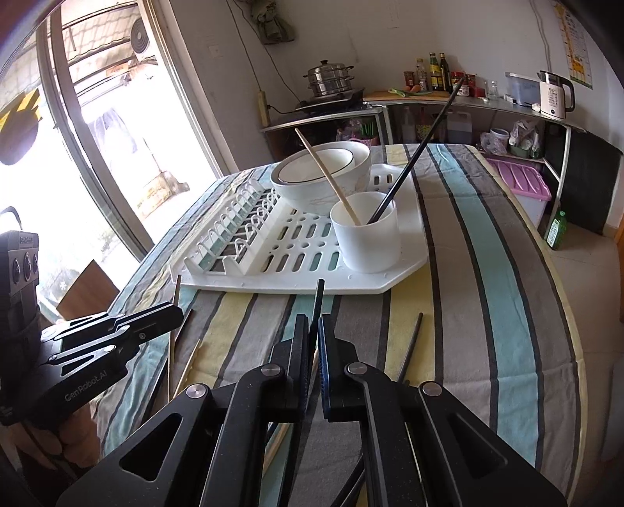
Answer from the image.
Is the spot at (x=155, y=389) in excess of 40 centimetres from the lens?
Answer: No.
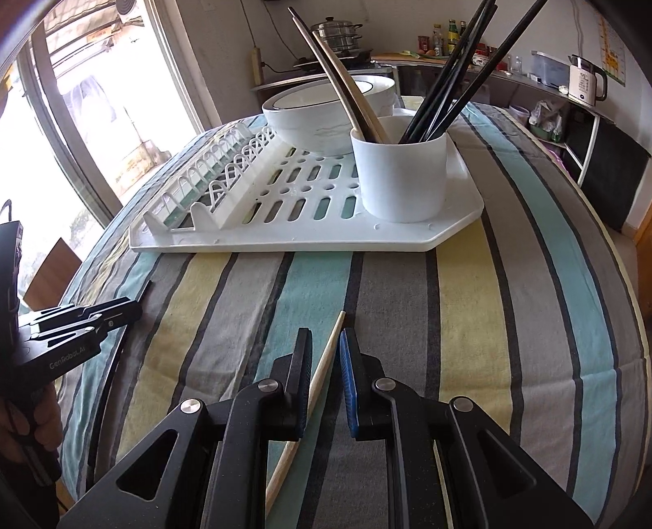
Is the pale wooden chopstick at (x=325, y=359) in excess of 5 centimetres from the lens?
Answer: Yes.
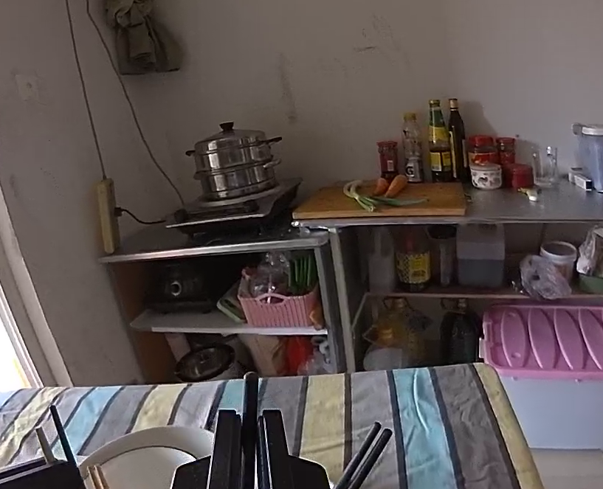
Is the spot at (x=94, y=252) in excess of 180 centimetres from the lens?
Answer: No.
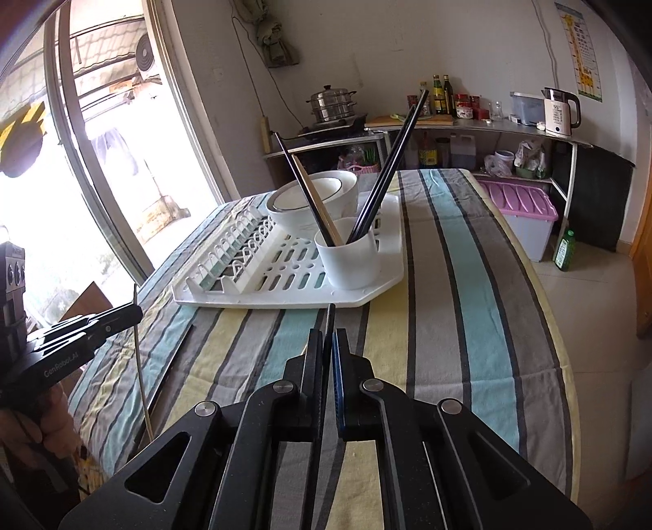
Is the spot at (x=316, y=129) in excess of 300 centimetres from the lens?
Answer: No.
